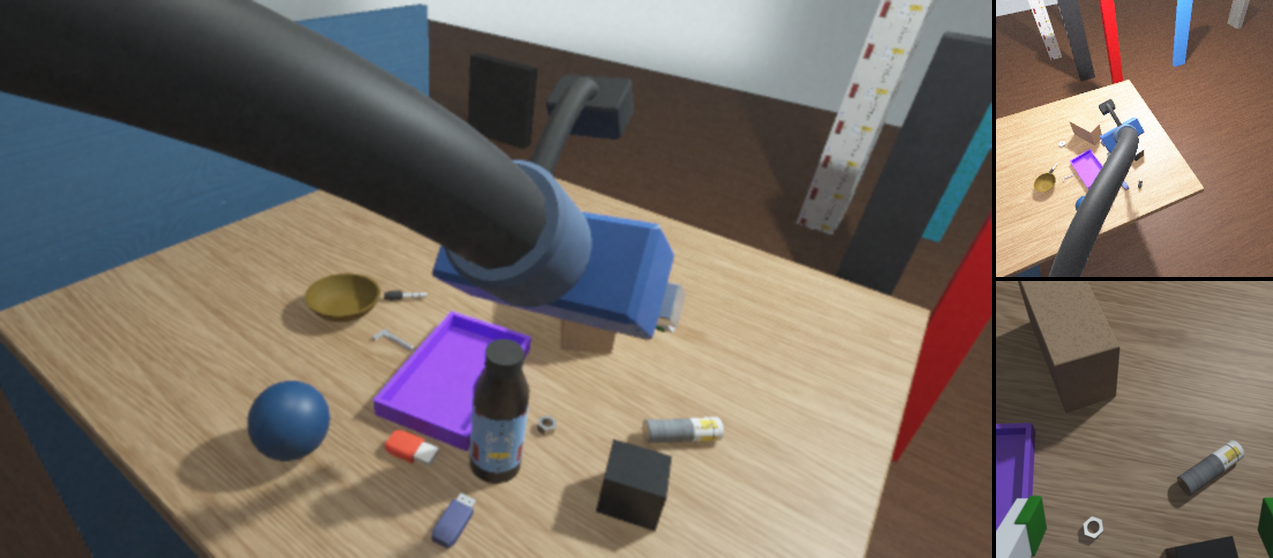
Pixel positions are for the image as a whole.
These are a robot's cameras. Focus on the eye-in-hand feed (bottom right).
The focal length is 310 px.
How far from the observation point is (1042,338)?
257 mm

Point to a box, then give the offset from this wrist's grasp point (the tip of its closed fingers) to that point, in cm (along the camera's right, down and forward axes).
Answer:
[1073,340], offset (-5.7, -10.5, 12.2)

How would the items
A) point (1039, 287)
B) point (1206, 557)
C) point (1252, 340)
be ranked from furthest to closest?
point (1252, 340)
point (1039, 287)
point (1206, 557)

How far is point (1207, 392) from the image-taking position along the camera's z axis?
0.353 m

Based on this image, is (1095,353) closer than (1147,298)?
Yes

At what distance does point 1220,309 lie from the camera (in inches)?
16.02

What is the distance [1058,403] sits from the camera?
331mm

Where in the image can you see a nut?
(1090, 521)

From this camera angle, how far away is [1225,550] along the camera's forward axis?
0.245 metres

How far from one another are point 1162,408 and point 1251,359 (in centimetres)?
13.3

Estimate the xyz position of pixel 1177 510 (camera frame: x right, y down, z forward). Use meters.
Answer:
(0.041, 0.086, 0.297)

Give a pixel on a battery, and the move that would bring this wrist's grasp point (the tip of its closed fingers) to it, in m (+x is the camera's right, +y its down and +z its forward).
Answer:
[1210, 467], offset (0.065, 0.005, 0.158)

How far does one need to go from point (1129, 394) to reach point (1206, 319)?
0.150 m

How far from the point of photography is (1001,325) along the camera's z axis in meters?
0.364

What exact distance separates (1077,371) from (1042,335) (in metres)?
0.039

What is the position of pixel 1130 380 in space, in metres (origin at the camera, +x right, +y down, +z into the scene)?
(-0.004, -0.043, 0.350)

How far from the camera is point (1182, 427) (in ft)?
1.092

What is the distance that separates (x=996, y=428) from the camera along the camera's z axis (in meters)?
0.293

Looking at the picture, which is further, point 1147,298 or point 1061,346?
point 1147,298

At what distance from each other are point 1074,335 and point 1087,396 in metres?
0.071
